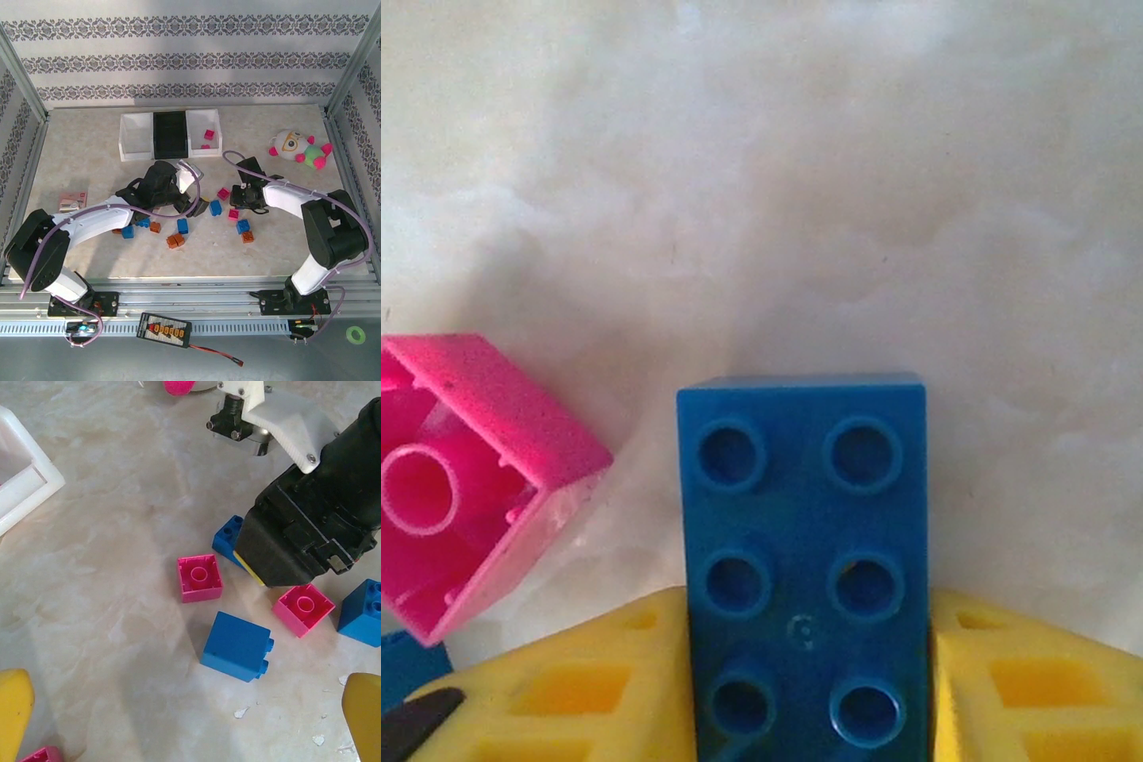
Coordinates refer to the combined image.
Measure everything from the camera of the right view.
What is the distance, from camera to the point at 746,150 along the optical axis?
3.82 inches

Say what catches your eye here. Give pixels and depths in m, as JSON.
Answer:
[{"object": "blue brick", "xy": [801, 540], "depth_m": 0.079}]

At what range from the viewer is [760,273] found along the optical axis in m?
0.10

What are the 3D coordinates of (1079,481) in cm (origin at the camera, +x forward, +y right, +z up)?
(9.0, 4.7, -1.5)

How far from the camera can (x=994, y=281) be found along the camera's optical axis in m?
0.09

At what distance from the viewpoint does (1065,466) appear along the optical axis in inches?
3.55

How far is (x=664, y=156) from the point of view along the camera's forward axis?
100 millimetres

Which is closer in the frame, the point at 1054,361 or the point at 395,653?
the point at 1054,361

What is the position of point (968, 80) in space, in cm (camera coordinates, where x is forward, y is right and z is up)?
(8.9, 3.0, 4.4)

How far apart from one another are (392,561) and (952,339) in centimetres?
9.0

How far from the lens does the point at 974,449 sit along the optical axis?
93 millimetres

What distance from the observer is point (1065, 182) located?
0.09 m

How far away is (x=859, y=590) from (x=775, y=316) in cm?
4.3

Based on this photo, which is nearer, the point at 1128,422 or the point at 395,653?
the point at 1128,422

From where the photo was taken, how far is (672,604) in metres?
0.09

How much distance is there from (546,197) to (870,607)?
0.268 feet
